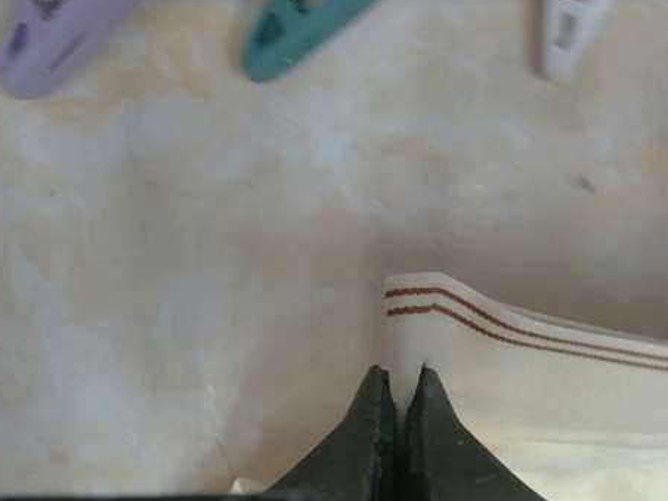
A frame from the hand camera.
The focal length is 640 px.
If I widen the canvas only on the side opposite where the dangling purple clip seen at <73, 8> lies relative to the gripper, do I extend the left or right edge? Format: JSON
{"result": "right"}
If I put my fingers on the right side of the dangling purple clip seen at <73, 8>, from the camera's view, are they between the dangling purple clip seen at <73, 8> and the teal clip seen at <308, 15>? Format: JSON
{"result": "yes"}
